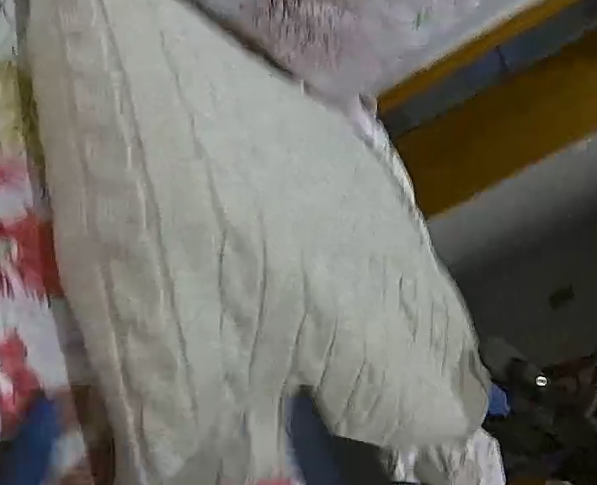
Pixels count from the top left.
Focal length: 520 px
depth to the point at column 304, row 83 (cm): 46.5
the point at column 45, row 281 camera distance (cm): 14.1
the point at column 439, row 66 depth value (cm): 81.9
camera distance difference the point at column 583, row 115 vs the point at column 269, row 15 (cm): 113.1
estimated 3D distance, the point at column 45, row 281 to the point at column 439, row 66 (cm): 80.9
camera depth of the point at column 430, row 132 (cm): 176.0
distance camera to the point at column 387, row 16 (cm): 40.8
